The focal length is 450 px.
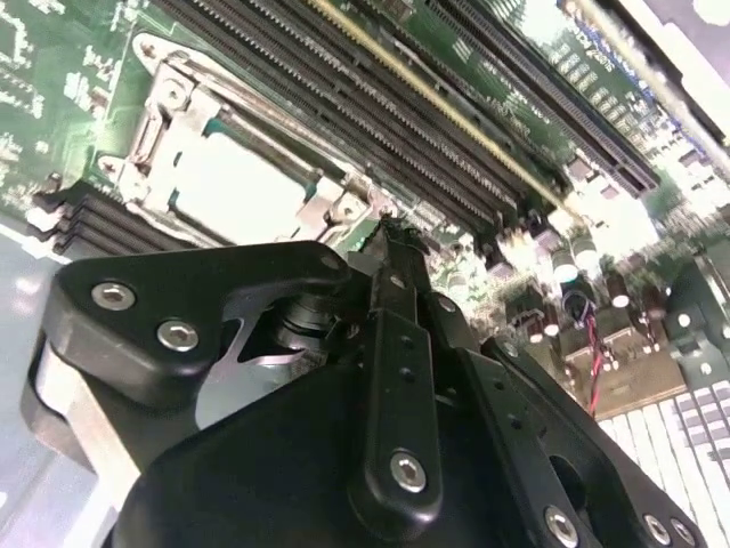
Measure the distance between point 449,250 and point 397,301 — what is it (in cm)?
7.2

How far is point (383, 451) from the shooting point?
6.3 cm

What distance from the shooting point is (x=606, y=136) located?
0.422 ft

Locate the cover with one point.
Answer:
(153, 126)

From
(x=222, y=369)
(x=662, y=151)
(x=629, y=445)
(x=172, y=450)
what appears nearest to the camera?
(x=172, y=450)

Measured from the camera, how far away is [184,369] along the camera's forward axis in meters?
0.066

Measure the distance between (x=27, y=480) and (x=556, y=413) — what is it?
0.182m

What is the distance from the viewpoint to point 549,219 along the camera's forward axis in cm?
14.7

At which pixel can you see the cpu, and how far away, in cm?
[233,190], 16.5 cm

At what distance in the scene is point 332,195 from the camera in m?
0.162

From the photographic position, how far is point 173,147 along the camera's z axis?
0.515ft

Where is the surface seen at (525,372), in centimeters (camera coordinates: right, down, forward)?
(3.9, 2.4, 11.0)

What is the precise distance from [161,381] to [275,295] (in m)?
0.037

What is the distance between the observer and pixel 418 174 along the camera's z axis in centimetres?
15.5

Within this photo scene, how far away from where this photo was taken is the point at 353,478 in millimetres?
62

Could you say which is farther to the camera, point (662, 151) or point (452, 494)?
point (662, 151)

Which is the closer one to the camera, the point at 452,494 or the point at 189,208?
the point at 452,494

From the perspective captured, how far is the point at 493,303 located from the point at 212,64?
0.141 meters

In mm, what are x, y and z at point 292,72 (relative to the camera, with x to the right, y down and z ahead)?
(-21, -60, 137)
